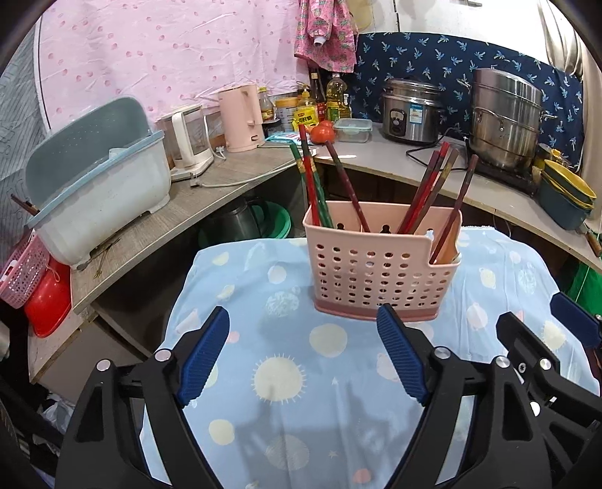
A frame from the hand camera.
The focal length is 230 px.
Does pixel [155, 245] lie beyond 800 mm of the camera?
no
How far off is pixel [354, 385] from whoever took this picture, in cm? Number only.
23.5
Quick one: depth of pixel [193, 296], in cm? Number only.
35.4
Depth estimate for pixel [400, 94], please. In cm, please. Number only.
67.2
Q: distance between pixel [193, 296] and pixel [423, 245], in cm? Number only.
34.8
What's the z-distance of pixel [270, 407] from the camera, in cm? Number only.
22.2
